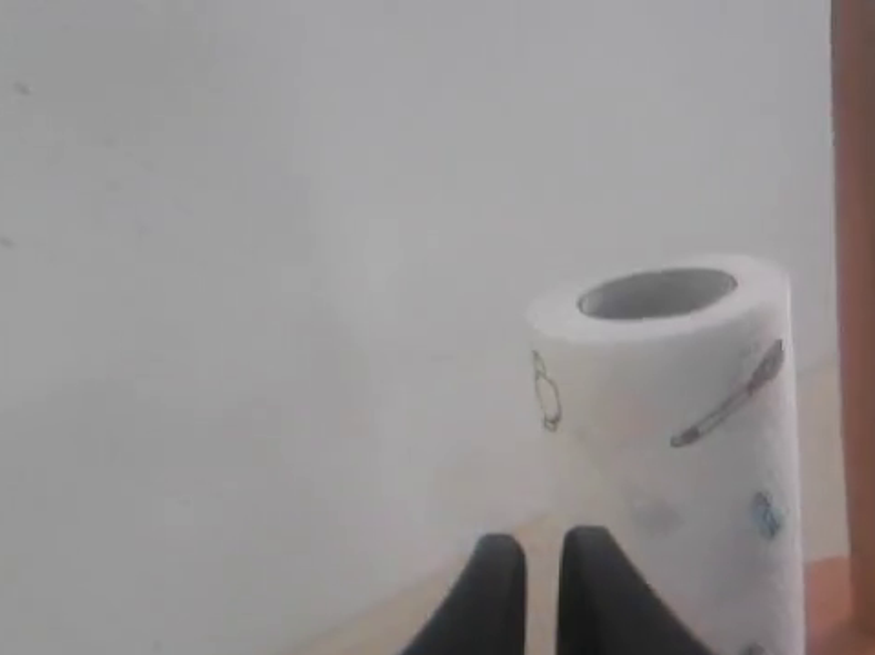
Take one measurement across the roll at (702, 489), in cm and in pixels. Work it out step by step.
True size ≈ 7.5 cm
Edges: (550, 496), (800, 485)
Size in the image = √((800 − 550)² + (496 − 485)²) = 250 px
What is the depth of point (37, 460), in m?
0.438
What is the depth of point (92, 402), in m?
0.446
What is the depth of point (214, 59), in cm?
44.1
